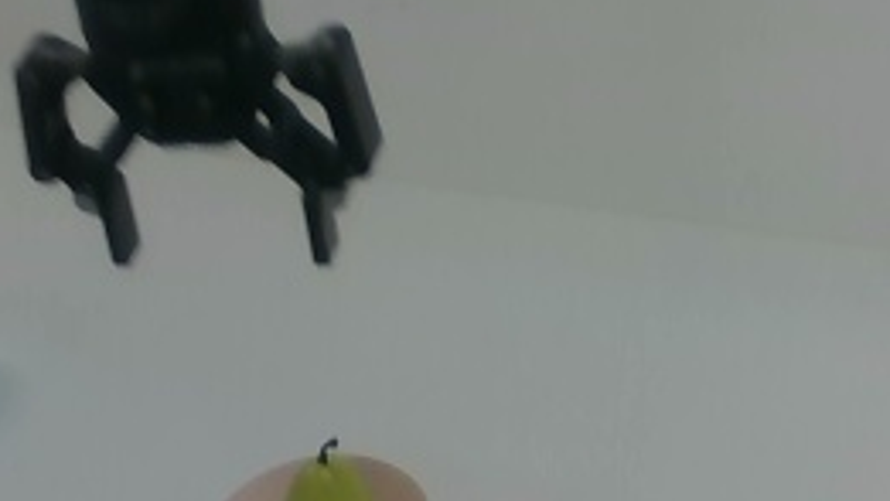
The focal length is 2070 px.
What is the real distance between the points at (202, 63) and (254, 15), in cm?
3.0
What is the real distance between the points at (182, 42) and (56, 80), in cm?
8.3
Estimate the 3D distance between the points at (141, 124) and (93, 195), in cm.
5.5
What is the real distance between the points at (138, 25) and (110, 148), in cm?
7.8
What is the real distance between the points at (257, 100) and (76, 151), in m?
0.096
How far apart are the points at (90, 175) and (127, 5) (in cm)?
10.6
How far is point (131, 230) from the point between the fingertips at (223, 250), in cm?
4.4
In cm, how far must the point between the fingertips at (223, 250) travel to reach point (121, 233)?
4.5
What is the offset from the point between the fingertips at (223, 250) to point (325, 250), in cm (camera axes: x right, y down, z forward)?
4.5, 0.0, -2.3
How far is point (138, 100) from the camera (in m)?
0.847
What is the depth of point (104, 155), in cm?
87.0
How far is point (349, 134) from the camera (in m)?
0.844
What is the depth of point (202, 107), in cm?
84.2
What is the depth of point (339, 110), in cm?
83.8
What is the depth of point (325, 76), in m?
0.830
